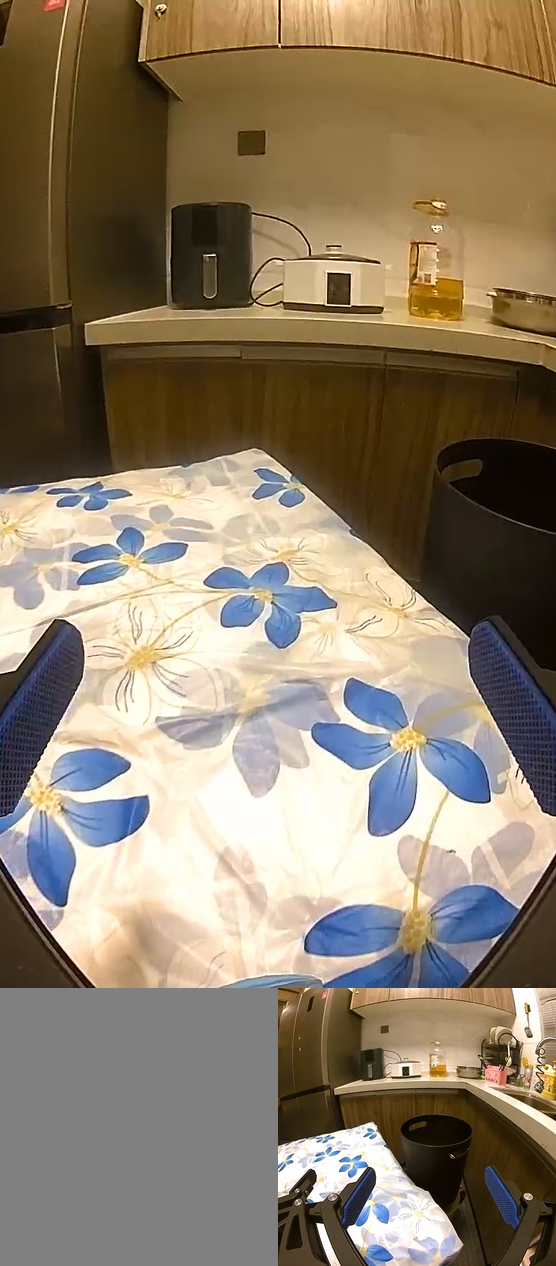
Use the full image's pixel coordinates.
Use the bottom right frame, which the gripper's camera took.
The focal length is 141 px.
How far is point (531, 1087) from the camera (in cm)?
78.1
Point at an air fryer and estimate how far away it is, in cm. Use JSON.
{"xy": [372, 1063], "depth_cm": 109.6}
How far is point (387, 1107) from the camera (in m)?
0.966
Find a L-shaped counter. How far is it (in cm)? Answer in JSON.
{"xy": [455, 1081], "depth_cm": 93.1}
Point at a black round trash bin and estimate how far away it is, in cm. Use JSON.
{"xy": [435, 1151], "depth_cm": 33.8}
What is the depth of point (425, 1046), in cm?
126.5
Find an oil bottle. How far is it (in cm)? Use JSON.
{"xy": [437, 1060], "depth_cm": 114.0}
